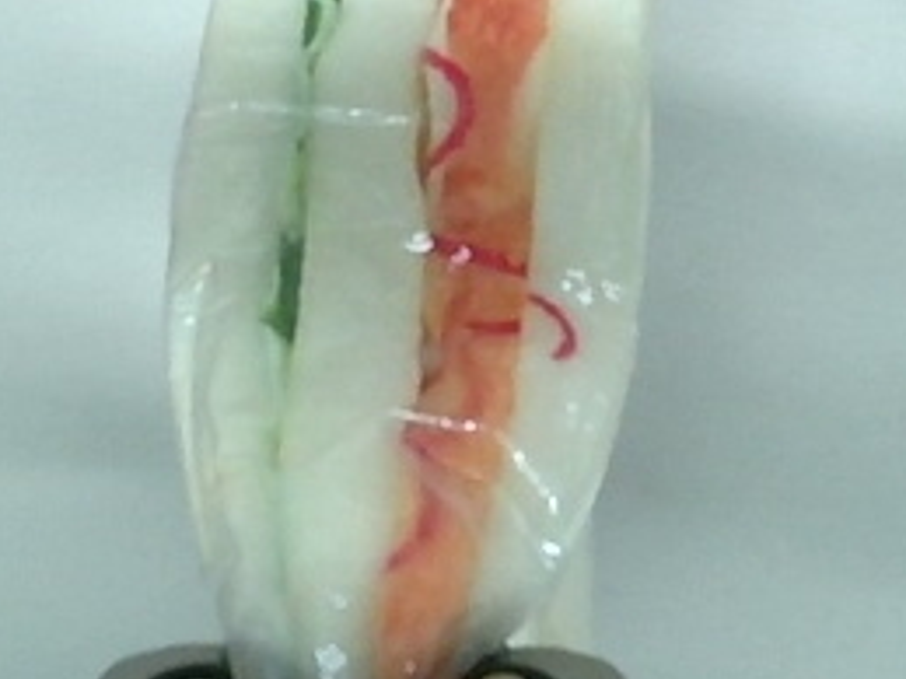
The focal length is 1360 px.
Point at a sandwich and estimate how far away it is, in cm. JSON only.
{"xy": [414, 313], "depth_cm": 12.9}
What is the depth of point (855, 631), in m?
0.339
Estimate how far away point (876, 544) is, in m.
0.334
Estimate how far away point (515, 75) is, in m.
0.141
